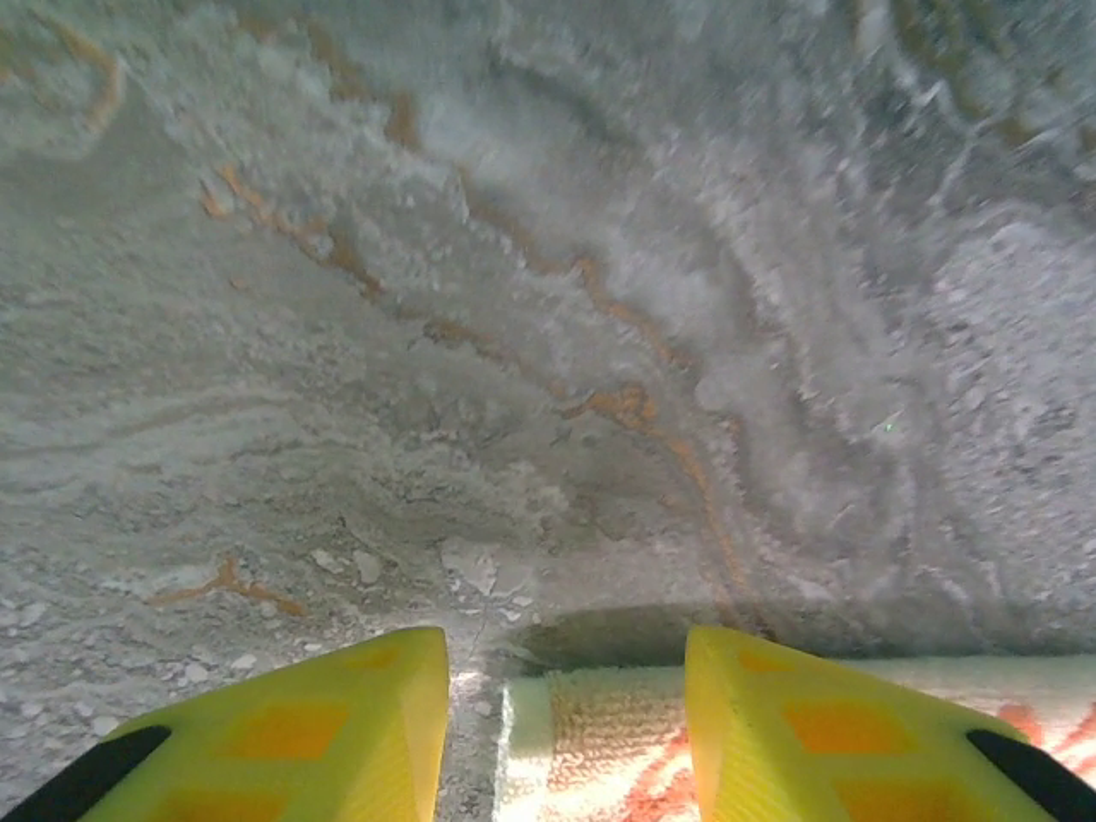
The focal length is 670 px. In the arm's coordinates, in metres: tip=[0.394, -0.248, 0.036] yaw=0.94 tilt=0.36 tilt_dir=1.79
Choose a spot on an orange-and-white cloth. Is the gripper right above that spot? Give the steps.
Orange-and-white cloth: pixel (595, 740)
Spot straight below the gripper: (541, 611)
Gap right in the image ≈ 0.006 m
Gap up in the image ≈ -0.017 m
Image right, in the arm's axes = (cos(yaw), sin(yaw)) = (cos(0.94), sin(0.94)) = (0.590, 0.808)
Image up, in the arm's axes = (-sin(yaw), cos(yaw)) = (-0.808, 0.590)
Move = gap right * image right + gap up * image up = 0.006 * (0.590, 0.808) + (-0.017) * (-0.808, 0.590) = (0.017, -0.005) m
New position = tip + move = (0.394, -0.248) + (0.017, -0.005) = (0.411, -0.253) m
Length of the move = sqrt(0.017^2 + (-0.005)^2) = 0.018 m
Lined up (within 0.02 m)? 0.018 < 0.02, so yes
